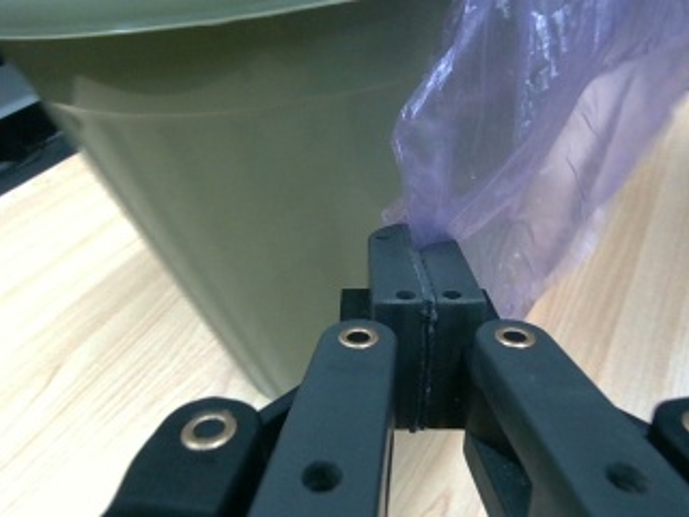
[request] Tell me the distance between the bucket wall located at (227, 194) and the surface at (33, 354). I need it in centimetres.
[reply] Around 24.1 cm.
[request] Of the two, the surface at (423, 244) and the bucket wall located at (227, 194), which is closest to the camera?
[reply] The surface at (423, 244).
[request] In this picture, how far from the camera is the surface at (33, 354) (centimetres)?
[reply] Around 29.7 cm.
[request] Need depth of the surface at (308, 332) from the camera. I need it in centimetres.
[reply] Roughly 18.2 cm from the viewpoint.
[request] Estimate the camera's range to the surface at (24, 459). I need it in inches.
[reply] Close to 9.6 in.
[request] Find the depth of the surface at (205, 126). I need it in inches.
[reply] Around 4.5 in.
